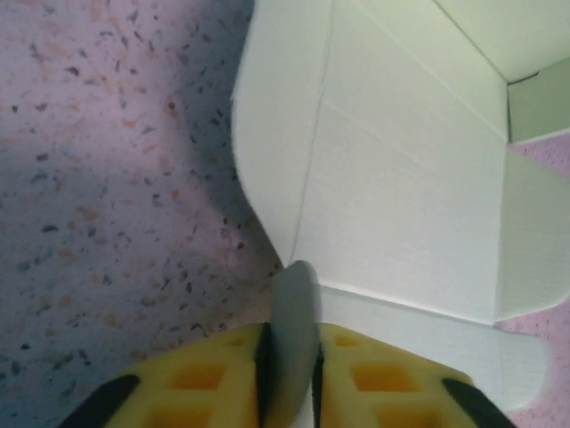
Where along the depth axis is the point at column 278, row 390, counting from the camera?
0.077 meters
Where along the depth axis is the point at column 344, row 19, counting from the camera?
0.129 meters
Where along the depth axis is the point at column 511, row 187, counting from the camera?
0.201 meters
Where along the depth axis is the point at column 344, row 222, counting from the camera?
0.127 meters
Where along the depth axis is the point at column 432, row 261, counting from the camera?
0.157 meters
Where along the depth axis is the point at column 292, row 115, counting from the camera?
0.111 meters
